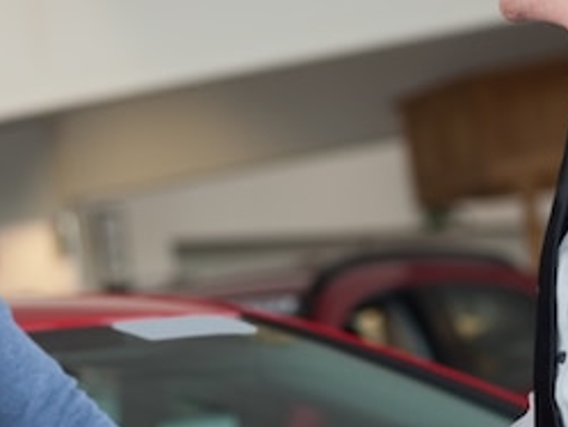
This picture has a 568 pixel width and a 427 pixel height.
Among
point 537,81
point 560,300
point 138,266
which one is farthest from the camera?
point 138,266

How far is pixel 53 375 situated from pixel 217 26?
5220 mm

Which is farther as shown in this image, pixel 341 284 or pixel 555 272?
pixel 341 284

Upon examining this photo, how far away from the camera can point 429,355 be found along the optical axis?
691cm

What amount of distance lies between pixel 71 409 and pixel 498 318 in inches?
171

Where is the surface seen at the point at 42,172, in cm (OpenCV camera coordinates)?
(-150, -25, 1389)

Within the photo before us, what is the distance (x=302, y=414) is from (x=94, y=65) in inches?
194

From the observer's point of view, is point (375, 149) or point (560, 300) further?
point (375, 149)

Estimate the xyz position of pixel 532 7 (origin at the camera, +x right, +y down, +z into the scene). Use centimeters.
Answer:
(23, -19, 208)

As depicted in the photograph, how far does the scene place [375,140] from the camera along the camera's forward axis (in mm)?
14274

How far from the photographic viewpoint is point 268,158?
13.5m

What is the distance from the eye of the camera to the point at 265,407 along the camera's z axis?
366cm

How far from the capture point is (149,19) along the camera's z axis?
8271mm

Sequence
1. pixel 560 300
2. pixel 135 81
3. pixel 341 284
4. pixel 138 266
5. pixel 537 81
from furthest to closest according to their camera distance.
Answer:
pixel 138 266 > pixel 537 81 > pixel 135 81 > pixel 341 284 > pixel 560 300

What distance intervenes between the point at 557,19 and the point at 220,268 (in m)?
20.3

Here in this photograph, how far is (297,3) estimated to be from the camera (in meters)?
7.94

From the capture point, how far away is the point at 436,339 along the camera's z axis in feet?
22.8

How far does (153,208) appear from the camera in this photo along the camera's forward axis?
2119 cm

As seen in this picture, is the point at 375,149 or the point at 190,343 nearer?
the point at 190,343

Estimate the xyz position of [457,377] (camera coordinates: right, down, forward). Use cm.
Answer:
(27, 26, 359)

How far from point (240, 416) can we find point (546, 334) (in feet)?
5.52

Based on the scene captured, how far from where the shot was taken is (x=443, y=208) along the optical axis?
1413 centimetres

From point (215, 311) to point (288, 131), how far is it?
32.4 feet
